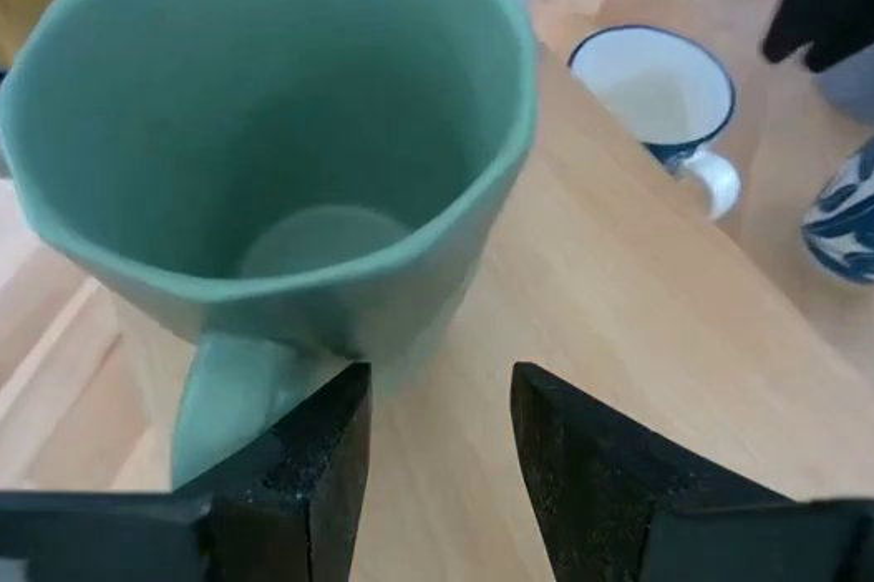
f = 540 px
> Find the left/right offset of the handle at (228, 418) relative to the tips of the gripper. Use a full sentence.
For the fingers to line up with the handle at (228, 418), the hand should shift 35 millimeters to the left.
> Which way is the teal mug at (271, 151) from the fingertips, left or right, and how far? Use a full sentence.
Measured left/right from the fingertips, the teal mug at (271, 151) sits 44 millimeters to the left.
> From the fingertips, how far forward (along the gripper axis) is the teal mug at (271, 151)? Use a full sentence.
Measured along the approach axis, the fingertips are short of the teal mug at (271, 151) by 62 millimeters.
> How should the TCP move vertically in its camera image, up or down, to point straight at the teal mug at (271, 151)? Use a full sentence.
To line up on the teal mug at (271, 151), the camera view shows the gripper should go up.
